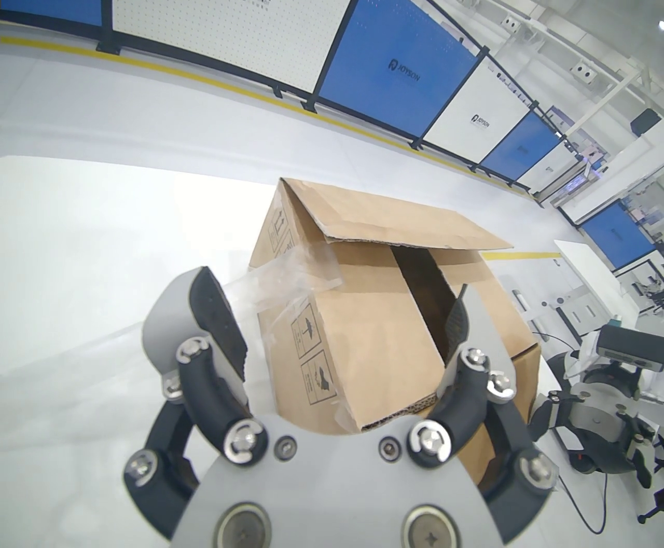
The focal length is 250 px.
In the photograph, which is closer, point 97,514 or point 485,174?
point 97,514

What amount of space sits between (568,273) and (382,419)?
4.421 metres

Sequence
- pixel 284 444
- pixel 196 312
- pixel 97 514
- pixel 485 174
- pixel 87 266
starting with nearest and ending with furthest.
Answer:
1. pixel 284 444
2. pixel 196 312
3. pixel 97 514
4. pixel 87 266
5. pixel 485 174

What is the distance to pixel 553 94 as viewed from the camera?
4271 mm

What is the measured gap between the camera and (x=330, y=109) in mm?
2403

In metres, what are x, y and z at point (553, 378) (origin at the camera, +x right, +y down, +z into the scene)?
(0.533, 0.257, 0.580)

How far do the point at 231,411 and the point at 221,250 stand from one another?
32.6cm

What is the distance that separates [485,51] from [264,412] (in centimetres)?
330.7

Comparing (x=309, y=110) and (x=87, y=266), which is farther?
(x=309, y=110)

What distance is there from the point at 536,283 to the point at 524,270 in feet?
0.592

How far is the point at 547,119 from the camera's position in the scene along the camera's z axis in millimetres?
3088

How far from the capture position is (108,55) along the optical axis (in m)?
1.386

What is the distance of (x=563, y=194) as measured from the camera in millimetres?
4549

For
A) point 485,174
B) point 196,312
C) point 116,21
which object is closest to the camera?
point 196,312

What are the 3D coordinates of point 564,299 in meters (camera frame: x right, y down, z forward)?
(1.265, 0.140, 1.320)

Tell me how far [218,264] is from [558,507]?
0.727m

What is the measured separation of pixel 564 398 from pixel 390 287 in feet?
0.931

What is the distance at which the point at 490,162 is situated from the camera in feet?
11.810

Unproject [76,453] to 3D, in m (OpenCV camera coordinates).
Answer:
(-0.223, 0.153, 0.188)

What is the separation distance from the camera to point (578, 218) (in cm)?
452.3

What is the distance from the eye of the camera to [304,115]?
2.093 metres

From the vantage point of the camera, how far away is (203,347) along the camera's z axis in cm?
7.9
